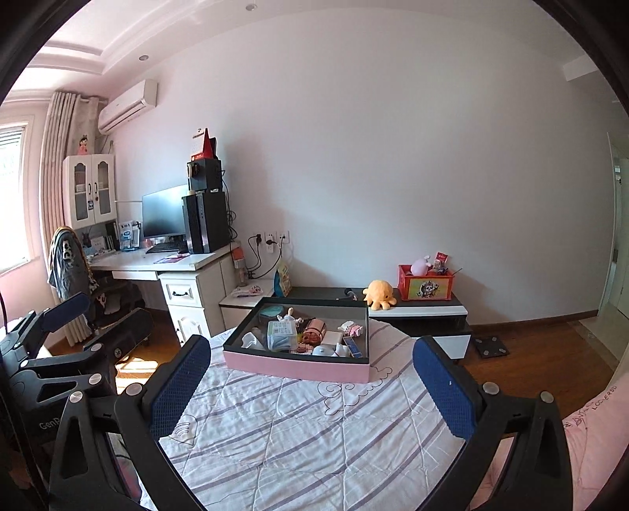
**Depth to the surface at (478,293), please. In metres, please.**
around 1.47 metres

**Please give distance of the surface at (287,252) from the surface at (456,275). In metres, please.**
around 1.19 metres

**The surface at (356,260) farther than the surface at (272,308) by? In metres, please.**
around 0.95 metres

**Which object, the surface at (419,107) or the surface at (456,275), has more distance to the camera?**
the surface at (456,275)

